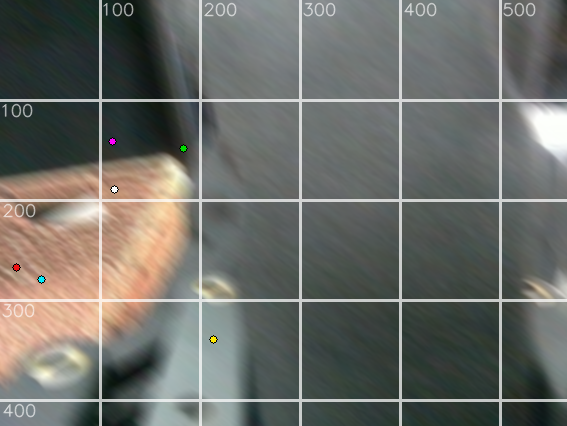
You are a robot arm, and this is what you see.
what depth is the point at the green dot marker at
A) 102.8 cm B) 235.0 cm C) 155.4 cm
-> C
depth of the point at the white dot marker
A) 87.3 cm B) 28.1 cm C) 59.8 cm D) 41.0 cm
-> D
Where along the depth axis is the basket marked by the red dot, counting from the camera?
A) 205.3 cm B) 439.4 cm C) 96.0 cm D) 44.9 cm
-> D
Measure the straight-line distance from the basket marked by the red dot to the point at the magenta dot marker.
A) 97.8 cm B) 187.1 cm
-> A
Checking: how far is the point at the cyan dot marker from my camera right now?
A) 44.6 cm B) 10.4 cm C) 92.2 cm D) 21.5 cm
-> A
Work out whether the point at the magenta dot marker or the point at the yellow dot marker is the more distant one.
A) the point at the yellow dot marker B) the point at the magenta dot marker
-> B
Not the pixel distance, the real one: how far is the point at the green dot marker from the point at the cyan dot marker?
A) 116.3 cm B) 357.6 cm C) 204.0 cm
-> A
